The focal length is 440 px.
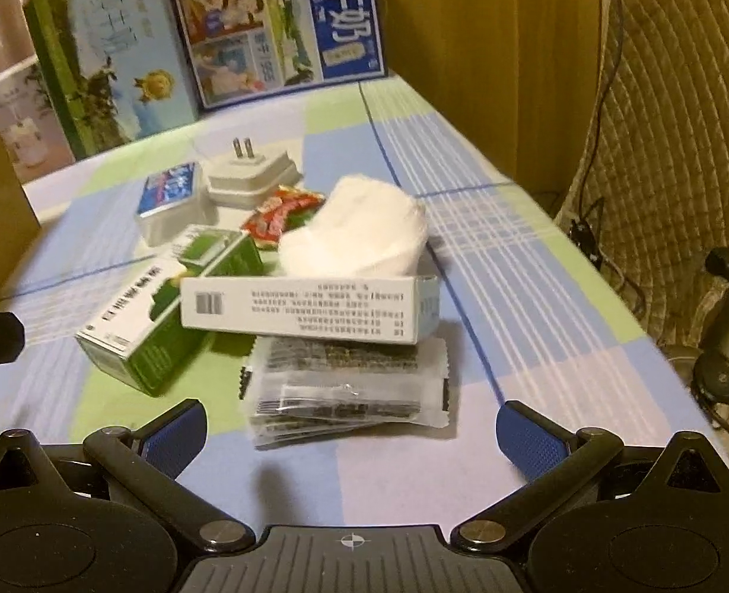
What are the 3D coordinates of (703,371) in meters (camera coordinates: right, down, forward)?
(0.291, 0.064, 0.294)

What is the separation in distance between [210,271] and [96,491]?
7.16 inches

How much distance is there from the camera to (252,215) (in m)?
0.319

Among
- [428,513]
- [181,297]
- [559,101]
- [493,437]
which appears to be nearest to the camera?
[428,513]

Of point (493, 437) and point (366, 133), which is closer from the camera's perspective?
point (493, 437)

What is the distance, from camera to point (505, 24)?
0.663m

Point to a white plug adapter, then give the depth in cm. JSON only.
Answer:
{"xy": [252, 171], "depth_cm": 34.2}

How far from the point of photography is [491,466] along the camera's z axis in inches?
6.50

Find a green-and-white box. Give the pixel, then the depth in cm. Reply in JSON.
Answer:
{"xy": [163, 314], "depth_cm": 21.9}

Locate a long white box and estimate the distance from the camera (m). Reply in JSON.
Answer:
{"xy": [308, 310], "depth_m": 0.192}

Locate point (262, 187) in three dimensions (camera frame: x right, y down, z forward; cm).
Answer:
(-8.2, -8.8, 34.3)

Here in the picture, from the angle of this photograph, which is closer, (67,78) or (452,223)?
(452,223)

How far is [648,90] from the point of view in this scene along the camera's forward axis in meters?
0.556

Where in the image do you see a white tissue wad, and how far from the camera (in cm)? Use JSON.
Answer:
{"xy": [356, 227], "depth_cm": 24.8}

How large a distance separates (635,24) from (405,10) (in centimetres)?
39.1

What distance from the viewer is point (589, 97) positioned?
2.571 feet

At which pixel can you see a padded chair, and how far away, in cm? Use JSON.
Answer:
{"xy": [703, 136], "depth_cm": 46.7}

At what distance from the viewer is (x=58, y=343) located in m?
0.259

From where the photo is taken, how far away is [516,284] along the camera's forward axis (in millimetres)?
247

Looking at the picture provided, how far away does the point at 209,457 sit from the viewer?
18.4 cm

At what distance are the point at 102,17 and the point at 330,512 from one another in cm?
63.2

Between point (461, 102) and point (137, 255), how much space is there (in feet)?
2.110

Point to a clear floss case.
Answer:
(172, 202)
